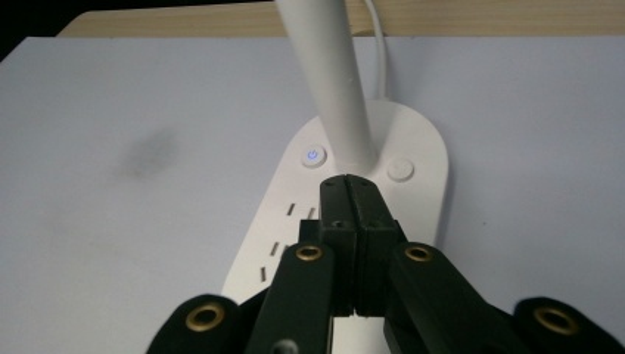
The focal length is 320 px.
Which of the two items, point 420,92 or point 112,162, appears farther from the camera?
point 112,162

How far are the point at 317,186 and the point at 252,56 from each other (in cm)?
19.3

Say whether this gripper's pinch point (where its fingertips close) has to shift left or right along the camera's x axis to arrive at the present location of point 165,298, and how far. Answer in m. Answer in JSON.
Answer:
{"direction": "left", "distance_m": 0.104}

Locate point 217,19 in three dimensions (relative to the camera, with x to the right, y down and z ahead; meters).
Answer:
(-0.116, -0.192, 0.391)

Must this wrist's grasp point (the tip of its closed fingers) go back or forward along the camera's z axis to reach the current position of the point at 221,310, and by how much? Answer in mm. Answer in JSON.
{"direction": "back", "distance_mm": 56}

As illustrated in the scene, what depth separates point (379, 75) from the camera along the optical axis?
0.240 metres

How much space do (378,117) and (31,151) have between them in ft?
1.223

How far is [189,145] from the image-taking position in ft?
0.913

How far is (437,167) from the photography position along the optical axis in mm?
173

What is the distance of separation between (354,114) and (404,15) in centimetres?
21.4

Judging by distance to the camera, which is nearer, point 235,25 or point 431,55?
point 431,55

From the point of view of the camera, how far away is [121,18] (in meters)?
0.476

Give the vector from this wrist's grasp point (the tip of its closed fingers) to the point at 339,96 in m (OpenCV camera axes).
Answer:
(0.002, -0.039, 0.018)

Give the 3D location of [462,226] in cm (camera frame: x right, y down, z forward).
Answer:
(8.5, 2.8, 18.2)

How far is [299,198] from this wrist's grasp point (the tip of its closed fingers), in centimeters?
7.5

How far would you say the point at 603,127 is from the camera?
0.616ft

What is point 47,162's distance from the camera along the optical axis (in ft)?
1.066

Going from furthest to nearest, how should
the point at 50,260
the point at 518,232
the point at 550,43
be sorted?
the point at 50,260
the point at 550,43
the point at 518,232

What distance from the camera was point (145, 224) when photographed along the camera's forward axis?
0.246 metres

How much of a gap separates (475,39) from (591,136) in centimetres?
11.2

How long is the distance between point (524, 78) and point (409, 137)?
0.344ft

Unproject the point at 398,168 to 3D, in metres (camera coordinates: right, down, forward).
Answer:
(0.048, -0.004, 0.176)

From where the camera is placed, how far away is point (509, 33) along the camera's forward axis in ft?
0.835

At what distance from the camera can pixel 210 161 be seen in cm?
26.1

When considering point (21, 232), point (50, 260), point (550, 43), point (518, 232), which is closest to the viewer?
point (518, 232)

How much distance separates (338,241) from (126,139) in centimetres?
30.3
